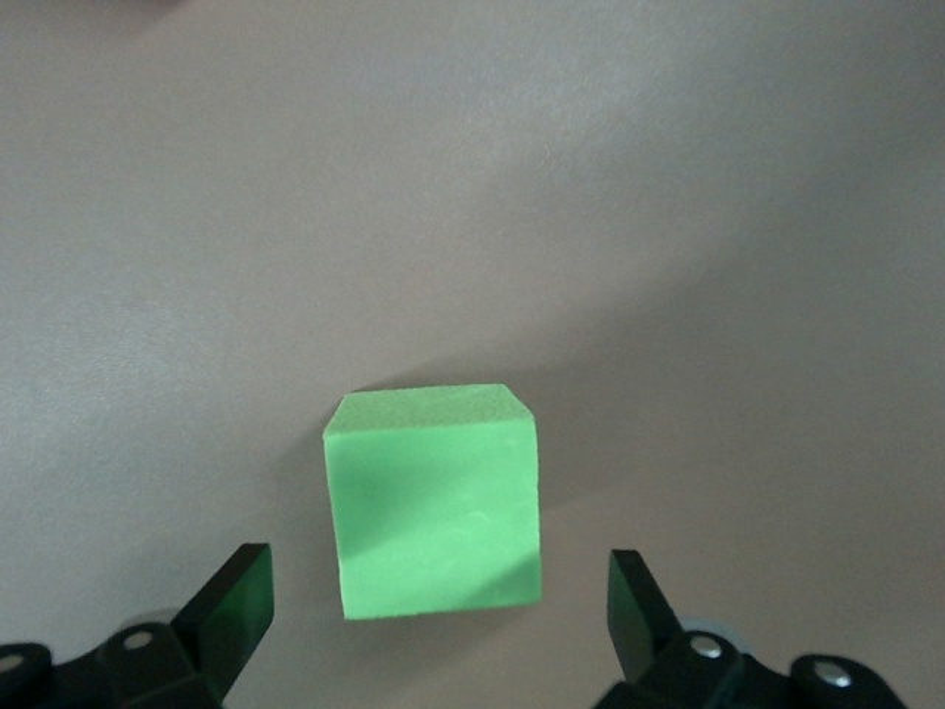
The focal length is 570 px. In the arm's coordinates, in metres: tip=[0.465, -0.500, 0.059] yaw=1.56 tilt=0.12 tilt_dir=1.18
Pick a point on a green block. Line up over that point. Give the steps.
Green block: at (431, 466)
Going straight down, the gripper lands at: (441, 575)
Error right in the image ~ -0.002 m
Error up in the image ~ 0.033 m
Image right, in the arm's axes = (cos(yaw), sin(yaw)) = (cos(1.56), sin(1.56)) = (0.011, 1.000)
Image up, in the arm's axes = (-sin(yaw), cos(yaw)) = (-1.000, 0.011)
Move = error right * image right + error up * image up = -0.002 * (0.011, 1.000) + 0.033 * (-1.000, 0.011) = (-0.033, -0.002) m
New position = tip + move = (0.465, -0.500) + (-0.033, -0.002) = (0.432, -0.502) m
Length of the move = sqrt((-0.033)**2 + (-0.002)**2) = 0.033 m
Already lined up (within 0.02 m)? 0.033 >= 0.02, so no
